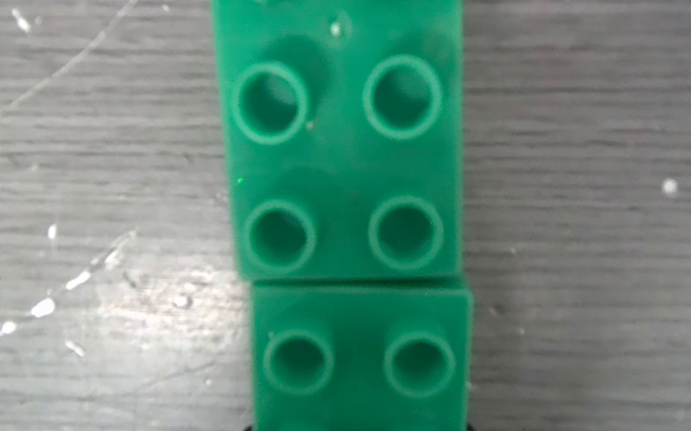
extra depth of the spot at 490,397 over the spot at 637,4 (inches): 0.9
estimated depth of the spot at 679,364 (inches): 3.6
the spot at 23,283 observed depth (inches): 3.9
range delta the spot at 522,412 minus the dark green brick @ 361,392 (inches): 1.0
camera depth of the spot at 612,141 (inches): 3.2
the spot at 470,99 z distance from camera (inches): 3.2
estimated 3D distance, the dark green brick @ 361,392 to the spot at 490,397 (inches): 1.4
